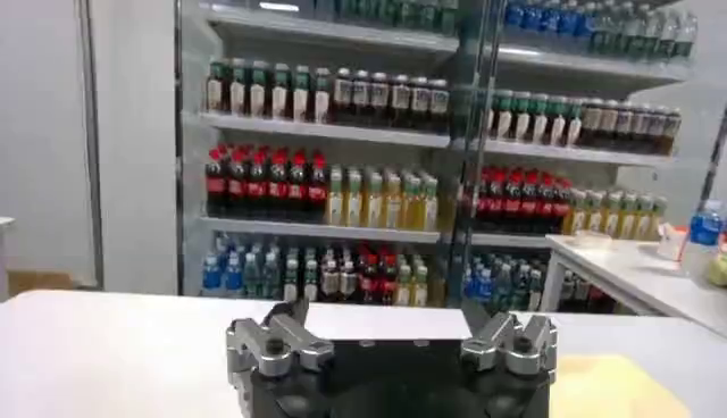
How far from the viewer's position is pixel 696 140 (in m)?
1.467

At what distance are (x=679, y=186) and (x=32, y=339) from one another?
82.88 inches

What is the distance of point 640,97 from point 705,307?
4.371ft

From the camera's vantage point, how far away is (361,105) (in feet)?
4.454

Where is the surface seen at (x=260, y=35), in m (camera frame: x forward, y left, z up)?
(1.451, 0.404, 0.692)

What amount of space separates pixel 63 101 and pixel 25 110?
6.71 inches

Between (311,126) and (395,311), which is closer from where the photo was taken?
(395,311)

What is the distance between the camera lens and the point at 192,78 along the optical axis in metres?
1.231

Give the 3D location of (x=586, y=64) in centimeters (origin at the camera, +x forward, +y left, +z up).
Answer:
(146.9, -87.7, 59.1)

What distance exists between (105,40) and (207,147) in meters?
0.933

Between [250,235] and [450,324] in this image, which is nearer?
[450,324]

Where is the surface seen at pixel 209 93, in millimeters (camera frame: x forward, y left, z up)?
(1287, 534, 414)

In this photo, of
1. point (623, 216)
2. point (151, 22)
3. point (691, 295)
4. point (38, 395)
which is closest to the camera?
point (38, 395)

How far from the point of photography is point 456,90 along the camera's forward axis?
135.9cm

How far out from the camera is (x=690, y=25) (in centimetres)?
148.0

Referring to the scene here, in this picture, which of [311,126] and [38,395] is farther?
[311,126]

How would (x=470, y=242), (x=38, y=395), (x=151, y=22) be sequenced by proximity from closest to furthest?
(x=38, y=395) → (x=470, y=242) → (x=151, y=22)

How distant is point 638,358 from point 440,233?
2.886 feet

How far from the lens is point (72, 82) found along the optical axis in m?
1.768

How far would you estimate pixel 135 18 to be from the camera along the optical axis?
1747 mm

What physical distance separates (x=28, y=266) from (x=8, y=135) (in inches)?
25.70

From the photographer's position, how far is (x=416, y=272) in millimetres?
1478

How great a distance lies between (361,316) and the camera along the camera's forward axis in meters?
0.617
